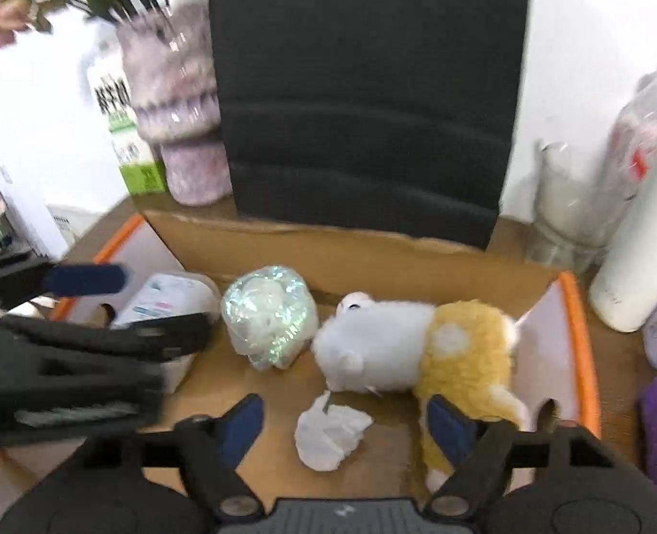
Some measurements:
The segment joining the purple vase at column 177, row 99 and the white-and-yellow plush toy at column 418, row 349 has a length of 31.7 cm.
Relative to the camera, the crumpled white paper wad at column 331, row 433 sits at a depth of 17.4 cm.
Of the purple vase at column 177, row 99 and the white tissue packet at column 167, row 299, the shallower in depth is the white tissue packet.
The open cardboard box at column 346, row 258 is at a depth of 23.5 cm.
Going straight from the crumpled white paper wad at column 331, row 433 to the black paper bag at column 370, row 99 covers 22.5 cm.
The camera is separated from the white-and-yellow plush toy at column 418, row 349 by 18.2 cm.
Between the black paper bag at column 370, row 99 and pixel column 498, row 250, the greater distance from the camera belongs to pixel column 498, row 250.
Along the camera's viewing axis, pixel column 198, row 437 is 7.7 cm out.
